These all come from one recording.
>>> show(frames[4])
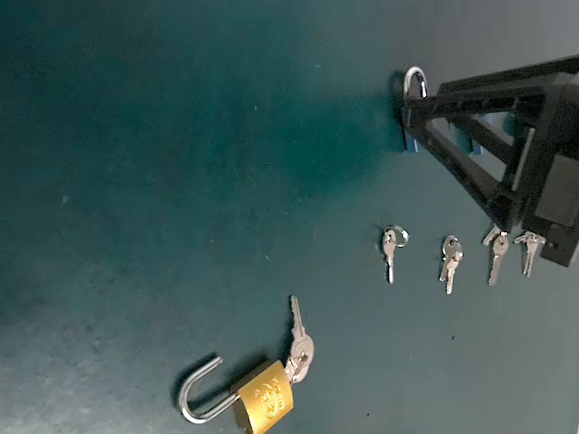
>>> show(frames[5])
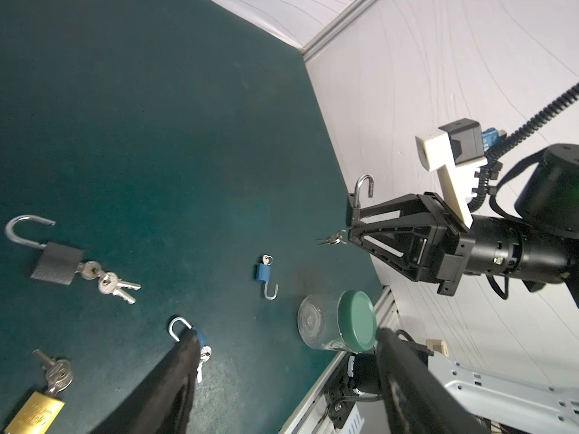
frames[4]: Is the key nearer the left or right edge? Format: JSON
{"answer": "right"}
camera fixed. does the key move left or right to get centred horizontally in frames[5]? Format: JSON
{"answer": "right"}
